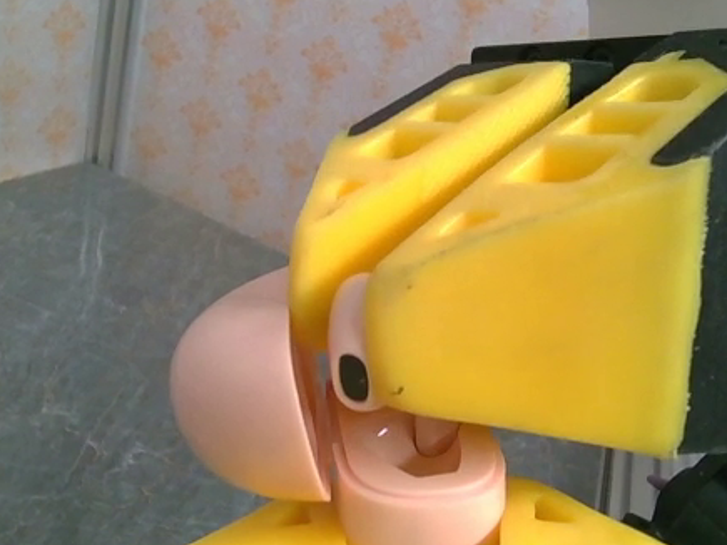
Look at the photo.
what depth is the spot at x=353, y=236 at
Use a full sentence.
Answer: The spot at x=353, y=236 appears at a camera distance of 0.080 meters.
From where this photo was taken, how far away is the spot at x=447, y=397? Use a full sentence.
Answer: In camera coordinates, the spot at x=447, y=397 has a depth of 0.069 meters.
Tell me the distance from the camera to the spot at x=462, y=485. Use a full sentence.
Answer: In camera coordinates, the spot at x=462, y=485 has a depth of 0.070 meters.
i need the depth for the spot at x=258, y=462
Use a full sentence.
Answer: The distance from the camera to the spot at x=258, y=462 comes out to 0.070 meters.
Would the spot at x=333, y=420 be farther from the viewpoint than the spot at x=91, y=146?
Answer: No
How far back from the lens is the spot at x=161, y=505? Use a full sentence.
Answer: Relative to the camera, the spot at x=161, y=505 sits at a depth of 0.442 meters.
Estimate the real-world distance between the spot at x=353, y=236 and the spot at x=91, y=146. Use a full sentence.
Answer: The distance of the spot at x=353, y=236 from the spot at x=91, y=146 is about 0.894 meters.
